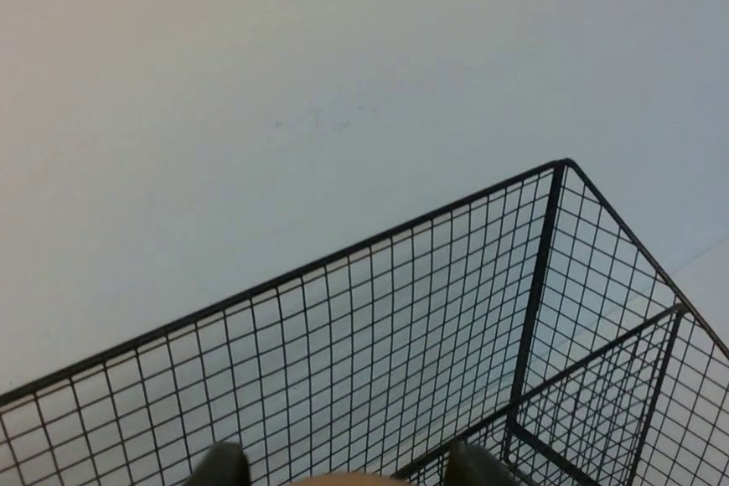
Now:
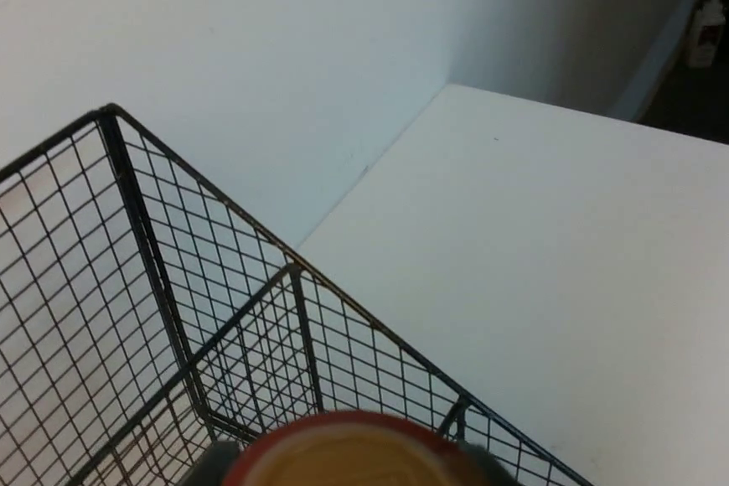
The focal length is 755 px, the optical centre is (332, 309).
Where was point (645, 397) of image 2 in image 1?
out of view
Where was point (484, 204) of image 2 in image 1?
out of view
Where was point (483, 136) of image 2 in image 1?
out of view
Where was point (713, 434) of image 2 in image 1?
out of view
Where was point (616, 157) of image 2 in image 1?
out of view
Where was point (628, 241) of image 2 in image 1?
out of view
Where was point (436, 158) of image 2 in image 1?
out of view
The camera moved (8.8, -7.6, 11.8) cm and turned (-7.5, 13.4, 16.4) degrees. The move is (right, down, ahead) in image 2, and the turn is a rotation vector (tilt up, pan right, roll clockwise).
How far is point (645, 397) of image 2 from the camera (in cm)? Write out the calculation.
In image 1: out of view, so can't triangulate
Depth: about 50.4 cm
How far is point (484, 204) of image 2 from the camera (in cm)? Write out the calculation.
In image 1: out of view, so can't triangulate
Depth: about 67.0 cm
